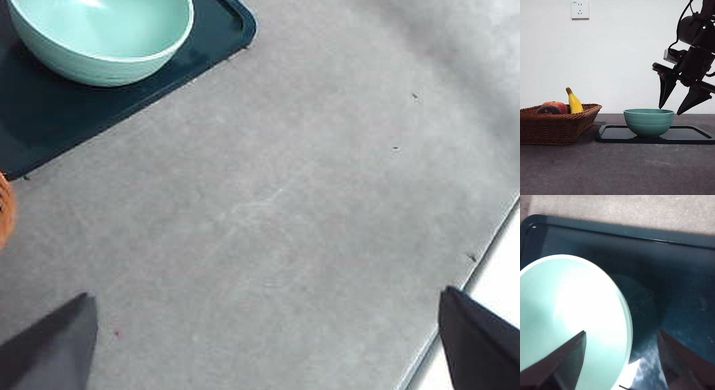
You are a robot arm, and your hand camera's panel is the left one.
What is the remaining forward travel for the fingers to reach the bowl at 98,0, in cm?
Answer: about 37.6 cm
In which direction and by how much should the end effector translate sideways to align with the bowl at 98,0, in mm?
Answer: left: 131 mm
